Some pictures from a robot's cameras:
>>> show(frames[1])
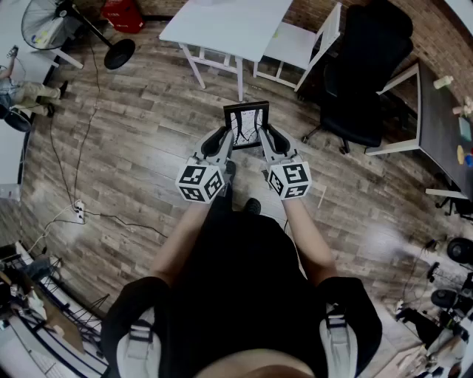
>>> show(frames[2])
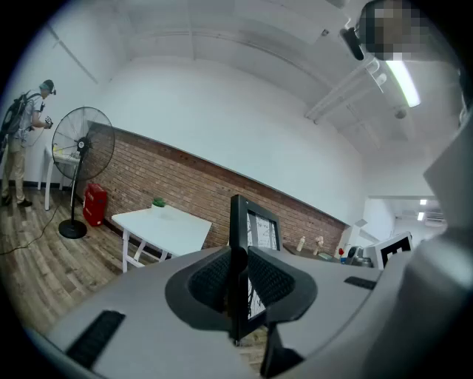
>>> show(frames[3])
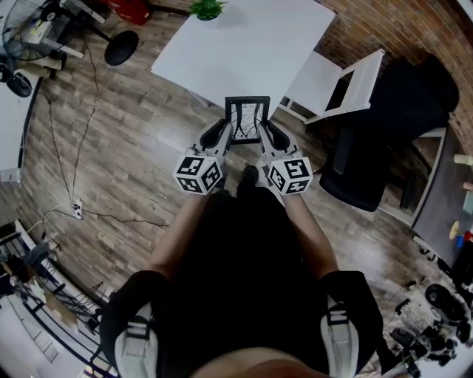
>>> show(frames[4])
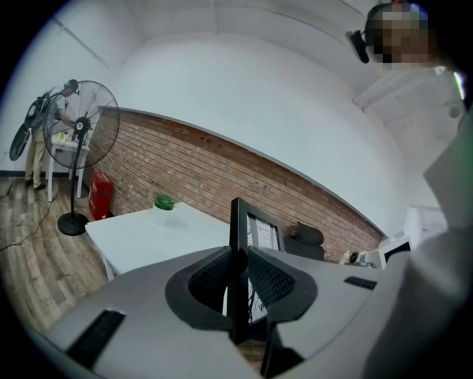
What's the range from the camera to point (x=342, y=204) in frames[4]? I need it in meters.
about 0.99 metres
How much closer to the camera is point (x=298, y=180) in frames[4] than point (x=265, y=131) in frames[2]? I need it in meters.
0.34 metres
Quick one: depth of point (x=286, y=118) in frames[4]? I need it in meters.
about 0.83 metres
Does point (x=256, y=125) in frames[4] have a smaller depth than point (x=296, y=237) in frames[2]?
yes
